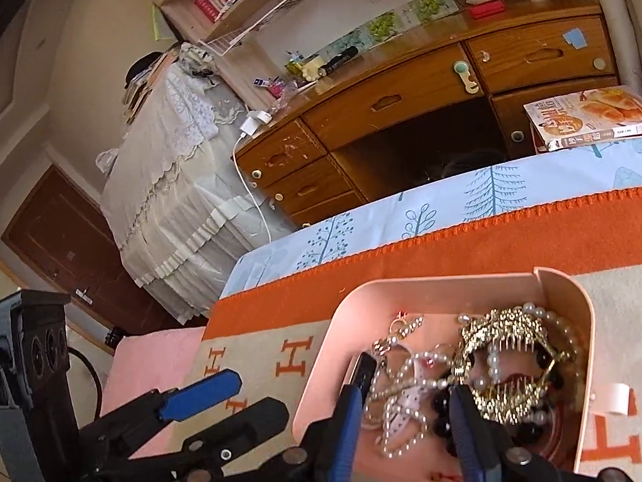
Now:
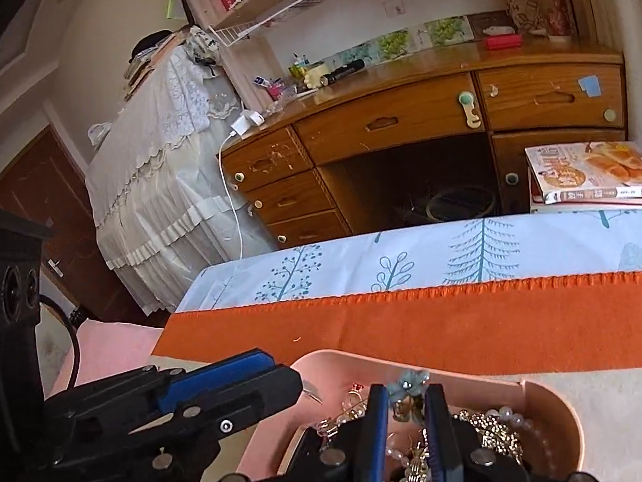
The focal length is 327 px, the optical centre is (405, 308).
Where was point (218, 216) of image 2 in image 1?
[242, 215]
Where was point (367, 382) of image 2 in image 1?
[409, 308]
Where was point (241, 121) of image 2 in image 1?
[248, 122]
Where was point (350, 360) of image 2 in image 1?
[396, 286]
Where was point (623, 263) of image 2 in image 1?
[616, 183]
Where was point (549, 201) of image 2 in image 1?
[552, 149]
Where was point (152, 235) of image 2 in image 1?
[178, 245]
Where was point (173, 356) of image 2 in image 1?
[224, 335]
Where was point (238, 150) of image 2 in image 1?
[252, 149]
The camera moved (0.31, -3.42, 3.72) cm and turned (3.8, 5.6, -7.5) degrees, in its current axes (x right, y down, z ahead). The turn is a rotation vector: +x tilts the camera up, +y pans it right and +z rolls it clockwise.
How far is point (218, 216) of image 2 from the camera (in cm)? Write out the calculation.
Same point in image 1: (242, 215)
Lens distortion: too large to triangulate
Depth by eye ≈ 101.4 cm
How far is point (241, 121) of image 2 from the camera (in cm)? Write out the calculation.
Same point in image 1: (248, 122)
Lens distortion: too large to triangulate
Depth by eye ≈ 84.7 cm
